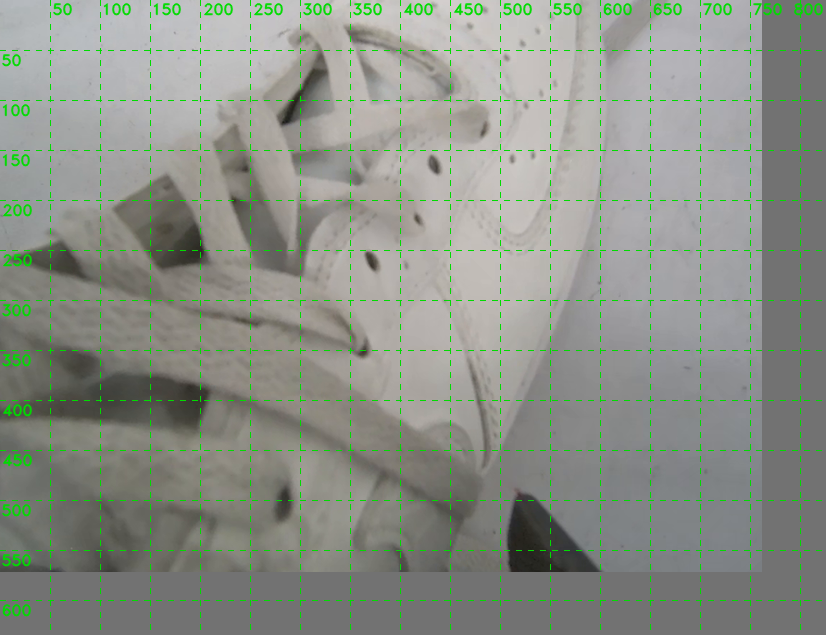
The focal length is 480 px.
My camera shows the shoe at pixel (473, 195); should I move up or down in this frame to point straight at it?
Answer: up
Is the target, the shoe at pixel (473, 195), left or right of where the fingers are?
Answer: right
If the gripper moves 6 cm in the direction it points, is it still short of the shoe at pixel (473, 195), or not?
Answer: no
